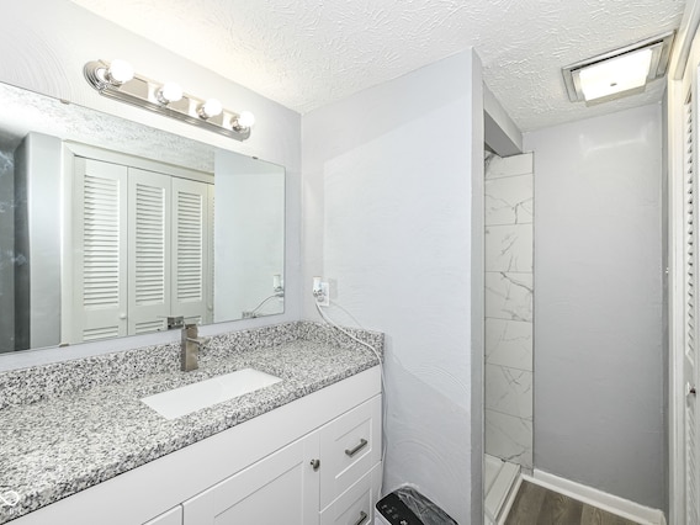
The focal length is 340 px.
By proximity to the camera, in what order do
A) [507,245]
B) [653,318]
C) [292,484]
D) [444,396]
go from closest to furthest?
[292,484], [444,396], [653,318], [507,245]

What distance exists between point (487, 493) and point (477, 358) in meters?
1.06

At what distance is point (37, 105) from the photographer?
1141 millimetres

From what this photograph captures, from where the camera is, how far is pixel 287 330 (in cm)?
189

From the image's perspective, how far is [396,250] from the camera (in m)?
1.58

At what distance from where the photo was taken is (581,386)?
1973 millimetres

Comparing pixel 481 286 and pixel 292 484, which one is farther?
pixel 481 286

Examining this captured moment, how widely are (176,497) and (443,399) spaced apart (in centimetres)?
101

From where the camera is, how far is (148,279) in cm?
141

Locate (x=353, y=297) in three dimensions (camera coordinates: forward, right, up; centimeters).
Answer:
(175, 2, -18)

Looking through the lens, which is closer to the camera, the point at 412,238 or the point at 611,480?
the point at 412,238

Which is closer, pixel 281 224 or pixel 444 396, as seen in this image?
pixel 444 396

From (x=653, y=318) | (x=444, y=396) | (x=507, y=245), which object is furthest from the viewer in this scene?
(x=507, y=245)

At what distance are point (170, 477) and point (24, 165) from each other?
106 cm

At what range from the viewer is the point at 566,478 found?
2.01 m

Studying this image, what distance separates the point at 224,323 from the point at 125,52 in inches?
46.1

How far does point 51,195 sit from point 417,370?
1.52 meters

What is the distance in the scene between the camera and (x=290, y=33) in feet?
4.29

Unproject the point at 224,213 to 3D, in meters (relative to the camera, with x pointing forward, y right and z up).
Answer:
(1.65, -0.60, 0.23)

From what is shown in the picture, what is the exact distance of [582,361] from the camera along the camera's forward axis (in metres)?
1.97

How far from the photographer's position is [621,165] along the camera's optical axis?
6.10 feet

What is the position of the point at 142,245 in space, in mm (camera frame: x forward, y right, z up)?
(1390, -831, 67)

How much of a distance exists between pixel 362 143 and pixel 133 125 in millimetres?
978
